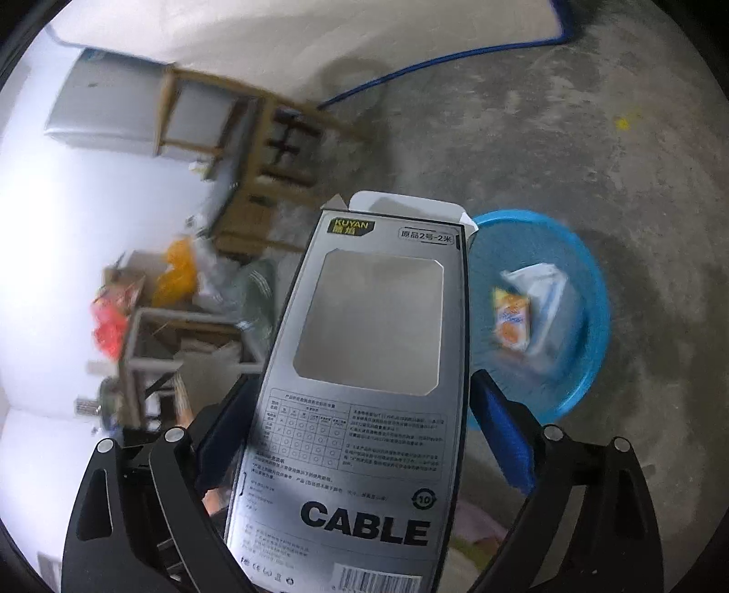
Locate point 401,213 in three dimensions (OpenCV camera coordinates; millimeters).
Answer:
(19, -43, 131)

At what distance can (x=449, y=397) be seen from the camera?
0.091m

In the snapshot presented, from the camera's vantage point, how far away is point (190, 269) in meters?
1.616

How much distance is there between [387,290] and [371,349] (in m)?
0.025

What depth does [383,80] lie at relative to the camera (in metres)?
0.808

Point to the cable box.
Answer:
(365, 365)

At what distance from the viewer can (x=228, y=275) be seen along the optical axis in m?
1.368

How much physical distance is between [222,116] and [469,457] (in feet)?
6.214

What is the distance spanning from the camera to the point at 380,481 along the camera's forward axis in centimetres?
7.9

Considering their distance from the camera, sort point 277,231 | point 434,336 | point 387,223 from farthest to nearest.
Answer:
1. point 277,231
2. point 387,223
3. point 434,336

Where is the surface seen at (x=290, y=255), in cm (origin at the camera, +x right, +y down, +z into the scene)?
(-31.6, -21.0, 123.1)

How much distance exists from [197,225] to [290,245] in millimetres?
754

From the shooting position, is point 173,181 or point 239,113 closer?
point 239,113

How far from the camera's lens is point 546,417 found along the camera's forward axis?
224 millimetres

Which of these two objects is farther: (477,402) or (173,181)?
(173,181)

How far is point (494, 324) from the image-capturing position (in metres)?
0.434

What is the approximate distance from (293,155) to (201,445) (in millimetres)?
1558

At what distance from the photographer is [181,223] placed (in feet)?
5.997
